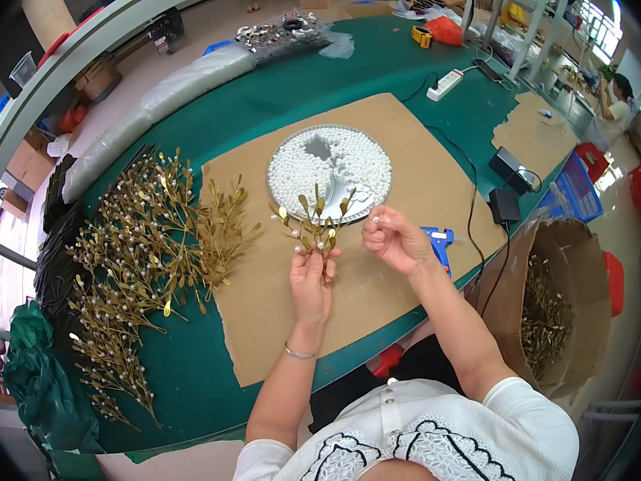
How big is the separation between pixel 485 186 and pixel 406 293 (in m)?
0.346

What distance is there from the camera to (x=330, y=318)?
0.413 m

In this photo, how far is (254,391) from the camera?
386mm

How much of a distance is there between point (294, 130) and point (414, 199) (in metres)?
0.329

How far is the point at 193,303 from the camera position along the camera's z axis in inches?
17.55

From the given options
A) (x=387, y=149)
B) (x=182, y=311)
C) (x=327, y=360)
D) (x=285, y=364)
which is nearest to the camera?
(x=285, y=364)

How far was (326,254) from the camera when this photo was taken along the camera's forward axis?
0.388 metres

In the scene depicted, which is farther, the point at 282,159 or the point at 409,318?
the point at 282,159

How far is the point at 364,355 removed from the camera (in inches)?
15.52

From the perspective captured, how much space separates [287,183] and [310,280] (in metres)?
0.229

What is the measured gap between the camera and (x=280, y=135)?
563 millimetres

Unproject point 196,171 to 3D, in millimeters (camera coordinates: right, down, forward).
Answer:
(-315, -175, 554)

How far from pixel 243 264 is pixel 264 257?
4.4 centimetres

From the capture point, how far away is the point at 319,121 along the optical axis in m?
0.568

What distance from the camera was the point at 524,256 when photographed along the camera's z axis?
0.444 meters

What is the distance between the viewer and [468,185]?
48.6 centimetres

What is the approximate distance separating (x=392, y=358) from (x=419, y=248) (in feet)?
1.684

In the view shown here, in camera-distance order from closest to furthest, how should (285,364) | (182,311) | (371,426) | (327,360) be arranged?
(371,426) → (285,364) → (327,360) → (182,311)

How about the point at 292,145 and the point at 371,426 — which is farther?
the point at 292,145

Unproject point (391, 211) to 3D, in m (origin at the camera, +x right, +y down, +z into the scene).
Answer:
(0.105, -0.043, 0.355)

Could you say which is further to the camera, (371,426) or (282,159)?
(282,159)

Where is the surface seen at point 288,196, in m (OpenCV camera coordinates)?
(-0.064, -0.088, 0.492)

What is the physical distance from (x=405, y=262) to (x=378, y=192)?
0.630 feet
